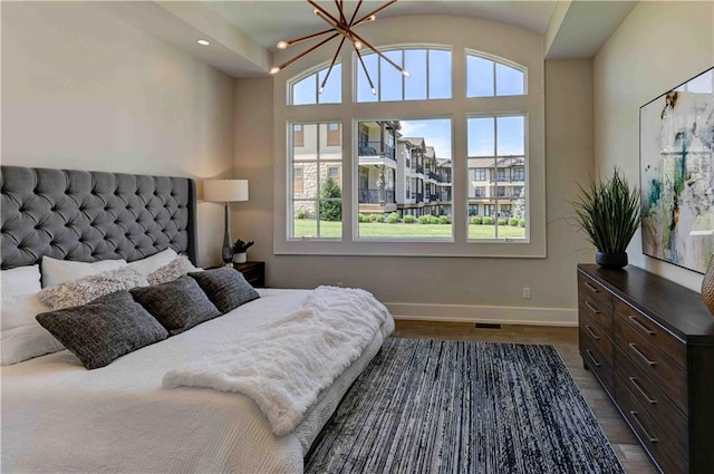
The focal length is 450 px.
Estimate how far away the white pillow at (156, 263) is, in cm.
354.3
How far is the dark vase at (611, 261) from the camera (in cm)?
335.5
